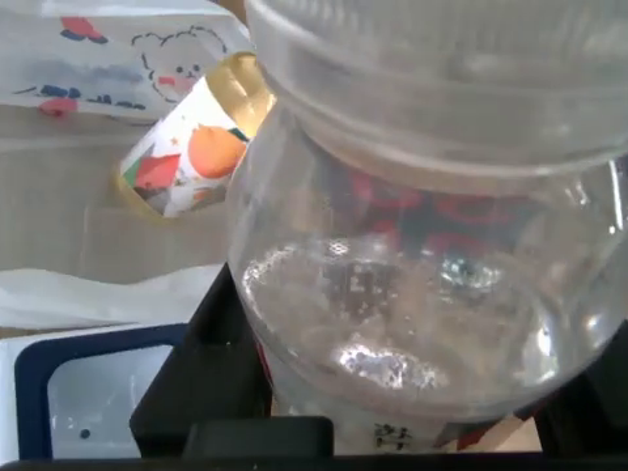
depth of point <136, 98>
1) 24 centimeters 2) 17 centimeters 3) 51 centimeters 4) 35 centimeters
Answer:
4) 35 centimeters
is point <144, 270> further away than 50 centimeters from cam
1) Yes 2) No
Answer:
2) No
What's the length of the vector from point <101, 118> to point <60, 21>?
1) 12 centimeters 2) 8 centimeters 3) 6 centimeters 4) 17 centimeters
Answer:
2) 8 centimeters
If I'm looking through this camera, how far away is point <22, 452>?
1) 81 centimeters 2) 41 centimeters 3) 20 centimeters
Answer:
3) 20 centimeters
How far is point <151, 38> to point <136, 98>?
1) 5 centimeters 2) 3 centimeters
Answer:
1) 5 centimeters
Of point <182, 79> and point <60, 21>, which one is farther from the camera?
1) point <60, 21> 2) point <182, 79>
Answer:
2) point <182, 79>
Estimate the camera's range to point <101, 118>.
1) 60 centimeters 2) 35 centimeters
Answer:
2) 35 centimeters
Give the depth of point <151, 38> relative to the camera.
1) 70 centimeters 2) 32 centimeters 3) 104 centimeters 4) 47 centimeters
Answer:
2) 32 centimeters
